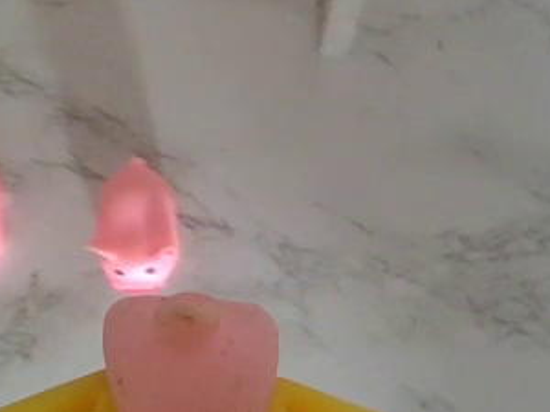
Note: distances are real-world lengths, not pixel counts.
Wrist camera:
**How far is the point at (349, 227) located from the point at (28, 10)?**
16.3 cm

**Distance of the point at (473, 28) from the lens?**
30.3 cm

**How distant is the point at (343, 341) from the point at (114, 211)?**
9.9 cm

